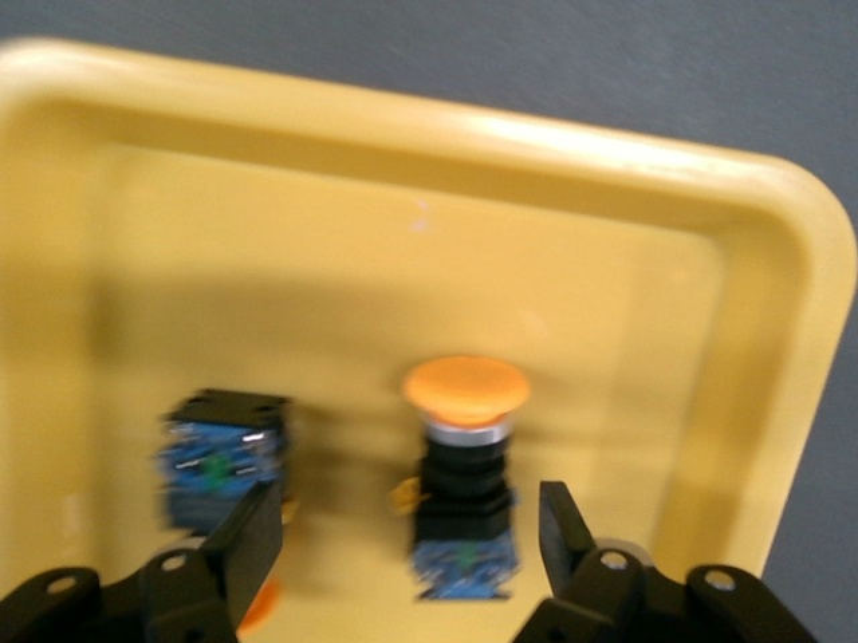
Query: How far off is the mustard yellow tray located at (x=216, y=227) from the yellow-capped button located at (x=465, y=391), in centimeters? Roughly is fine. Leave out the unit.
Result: 10
